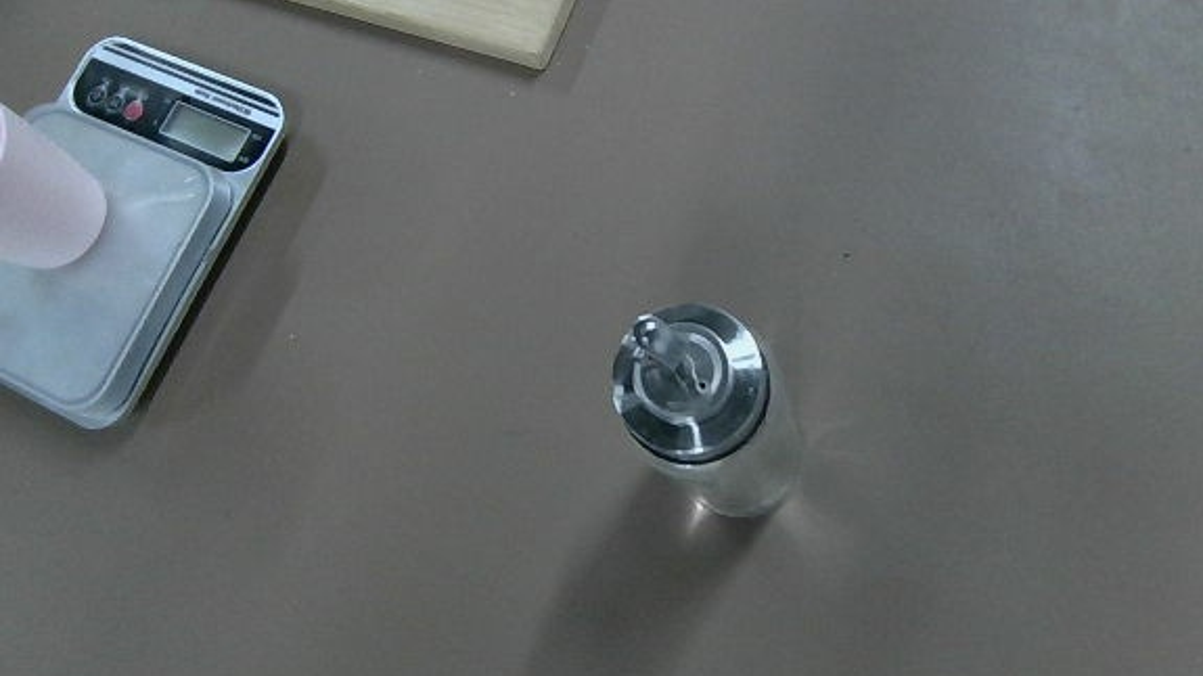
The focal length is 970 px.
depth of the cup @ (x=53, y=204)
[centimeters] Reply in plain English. The depth of the cup @ (x=53, y=204) is 48.3 centimeters.
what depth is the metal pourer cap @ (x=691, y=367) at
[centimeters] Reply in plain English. The depth of the metal pourer cap @ (x=691, y=367) is 30.8 centimeters.
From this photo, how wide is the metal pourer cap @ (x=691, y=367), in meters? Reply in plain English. A gripper closing on the metal pourer cap @ (x=691, y=367) needs an opening of about 0.050 meters.
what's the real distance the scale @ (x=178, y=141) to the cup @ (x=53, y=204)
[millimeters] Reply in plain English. In the real scene, the scale @ (x=178, y=141) and the cup @ (x=53, y=204) are separated by 84 millimeters, point to point.
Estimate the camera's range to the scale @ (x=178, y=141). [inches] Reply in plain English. In camera coordinates, the scale @ (x=178, y=141) has a depth of 21.6 inches.
